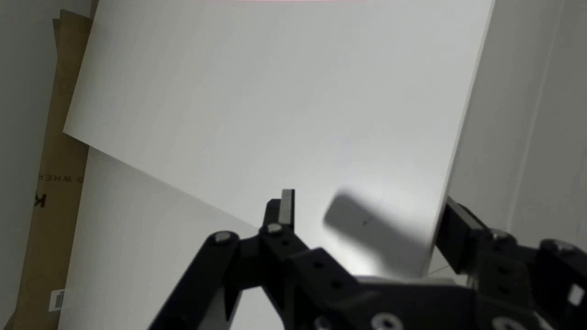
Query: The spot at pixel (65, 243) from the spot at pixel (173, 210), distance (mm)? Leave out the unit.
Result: 399
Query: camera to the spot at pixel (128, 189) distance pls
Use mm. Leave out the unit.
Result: 554
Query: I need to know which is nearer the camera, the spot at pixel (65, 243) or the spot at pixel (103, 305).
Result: spot at pixel (103, 305)
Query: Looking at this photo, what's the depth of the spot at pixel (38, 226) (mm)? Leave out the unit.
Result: 648
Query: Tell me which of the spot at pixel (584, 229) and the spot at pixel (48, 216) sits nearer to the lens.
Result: spot at pixel (584, 229)
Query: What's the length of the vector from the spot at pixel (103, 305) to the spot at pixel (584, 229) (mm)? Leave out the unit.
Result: 713
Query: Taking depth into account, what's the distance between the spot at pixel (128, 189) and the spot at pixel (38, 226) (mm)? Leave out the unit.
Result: 265
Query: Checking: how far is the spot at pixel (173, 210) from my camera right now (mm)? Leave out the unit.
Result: 462
